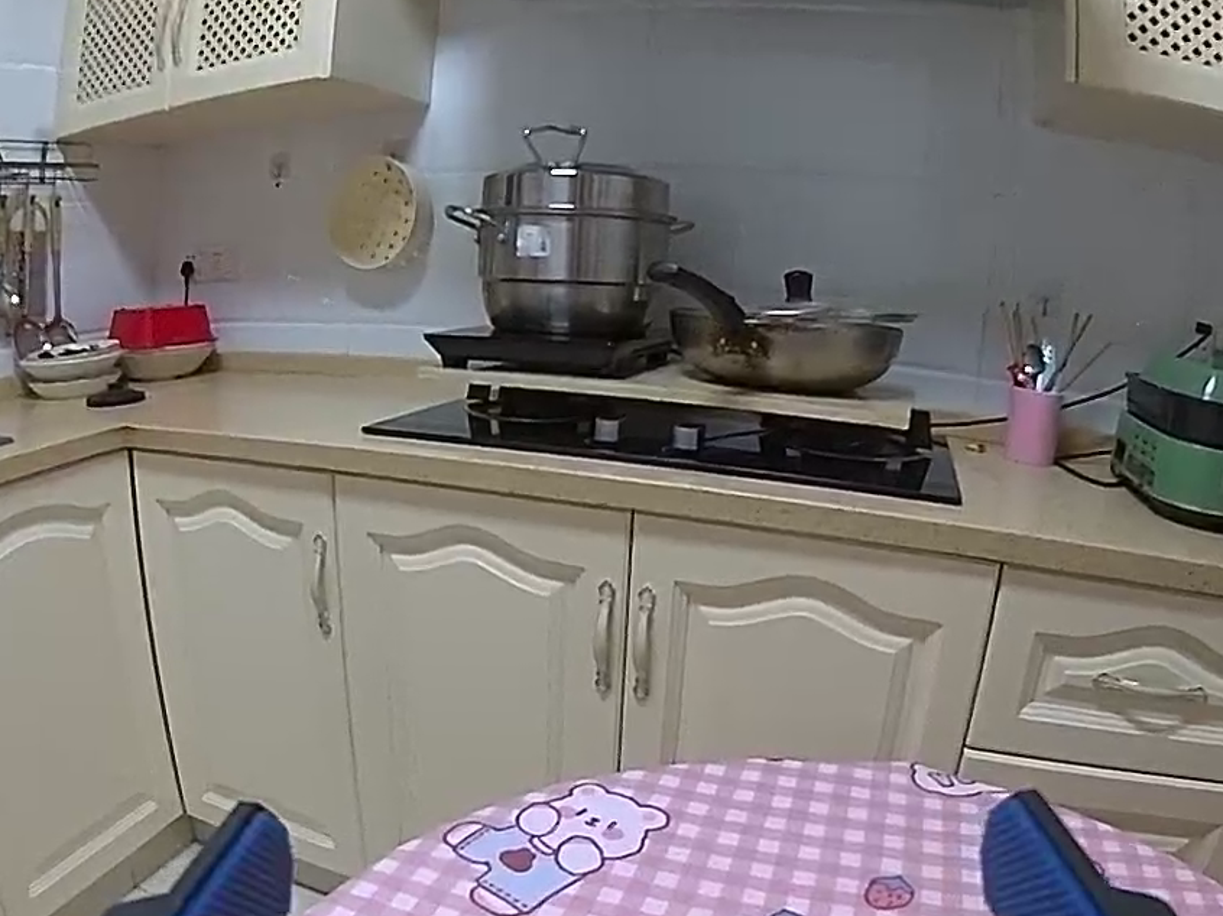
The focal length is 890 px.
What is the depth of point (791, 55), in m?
1.28
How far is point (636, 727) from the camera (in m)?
1.06
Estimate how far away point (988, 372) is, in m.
1.33
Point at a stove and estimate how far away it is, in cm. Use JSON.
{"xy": [853, 458], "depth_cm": 111.0}
